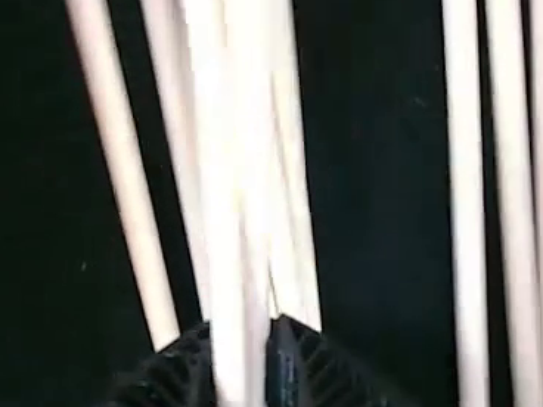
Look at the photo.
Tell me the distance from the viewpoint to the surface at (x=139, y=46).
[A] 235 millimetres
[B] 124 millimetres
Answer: [B] 124 millimetres
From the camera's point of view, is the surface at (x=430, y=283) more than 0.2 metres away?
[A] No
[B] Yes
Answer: [A] No
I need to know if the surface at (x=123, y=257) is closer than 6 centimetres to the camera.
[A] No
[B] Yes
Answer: [A] No
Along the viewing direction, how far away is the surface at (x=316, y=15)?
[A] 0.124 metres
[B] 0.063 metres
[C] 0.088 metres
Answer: [A] 0.124 metres
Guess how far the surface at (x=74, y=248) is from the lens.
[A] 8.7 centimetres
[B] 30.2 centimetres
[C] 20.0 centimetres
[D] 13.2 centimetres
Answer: [D] 13.2 centimetres
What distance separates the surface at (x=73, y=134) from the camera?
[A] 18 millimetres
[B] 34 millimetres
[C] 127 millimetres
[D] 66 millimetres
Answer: [C] 127 millimetres
